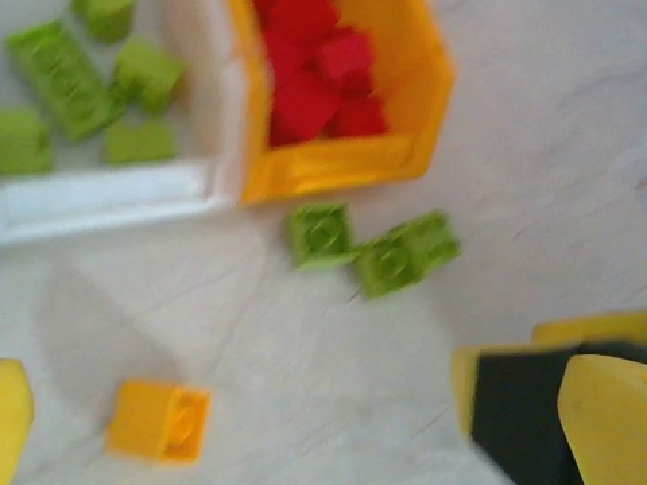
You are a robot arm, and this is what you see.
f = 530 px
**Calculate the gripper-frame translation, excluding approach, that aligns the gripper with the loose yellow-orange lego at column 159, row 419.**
left 56 mm / down 115 mm

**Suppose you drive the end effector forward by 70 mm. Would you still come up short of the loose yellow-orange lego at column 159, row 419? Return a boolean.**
true

